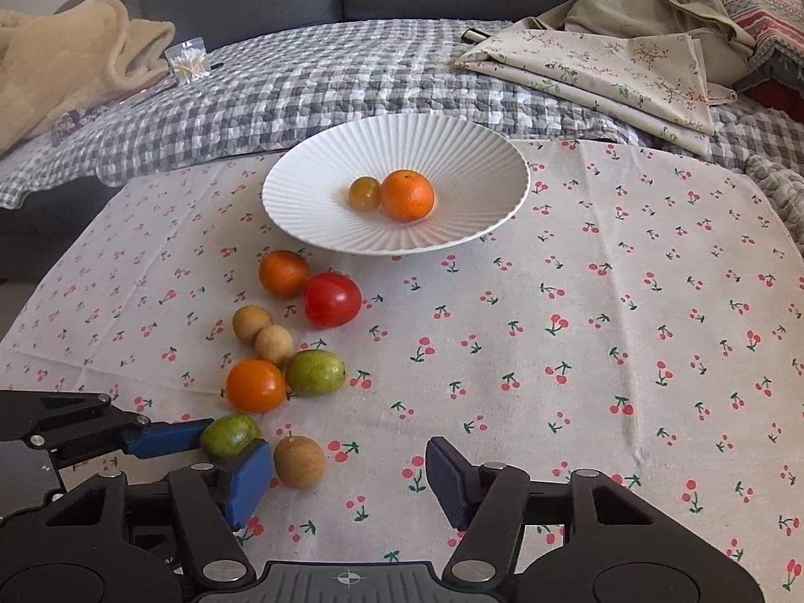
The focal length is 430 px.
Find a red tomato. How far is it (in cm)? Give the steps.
Location: (332, 294)
Opposite edges: (305, 300), (362, 300)
Span in the image = 362 - 305 = 57 px
Real span ~ 3.7 cm
Depth = focal length * real span / span in the image = 430 * 3.7 / 57 = 27.9 cm
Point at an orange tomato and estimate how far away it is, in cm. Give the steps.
Location: (256, 387)
Opposite edges: (255, 359), (255, 412)
Span in the image = 412 - 359 = 53 px
Real span ~ 3.1 cm
Depth = focal length * real span / span in the image = 430 * 3.1 / 53 = 25.2 cm
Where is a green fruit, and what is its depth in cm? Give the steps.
Location: (316, 371)
Opposite edges: (286, 373), (345, 373)
Span in the image = 345 - 286 = 59 px
Real span ~ 3.5 cm
Depth = focal length * real span / span in the image = 430 * 3.5 / 59 = 25.5 cm
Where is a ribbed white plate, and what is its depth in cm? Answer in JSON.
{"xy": [477, 173], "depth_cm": 32.9}
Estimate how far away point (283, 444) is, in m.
0.216
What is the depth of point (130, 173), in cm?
54.5
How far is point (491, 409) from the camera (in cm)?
22.3
